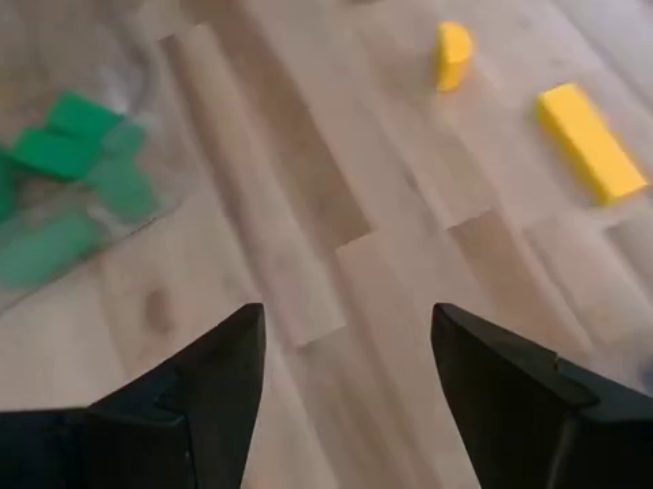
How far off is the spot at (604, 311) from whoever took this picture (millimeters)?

Looking through the camera, the spot at (604, 311) is about 282 millimeters away.

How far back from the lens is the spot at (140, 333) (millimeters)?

The distance between the camera and the spot at (140, 333) comes out to 281 millimeters.

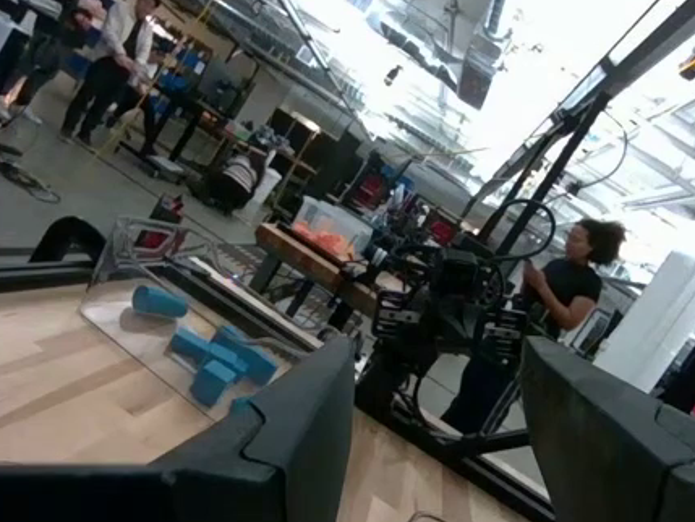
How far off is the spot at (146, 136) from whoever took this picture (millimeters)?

Looking through the camera, the spot at (146, 136) is about 5348 millimeters away.

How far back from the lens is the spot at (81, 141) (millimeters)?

The distance between the camera and the spot at (81, 141) comes out to 5027 millimeters.

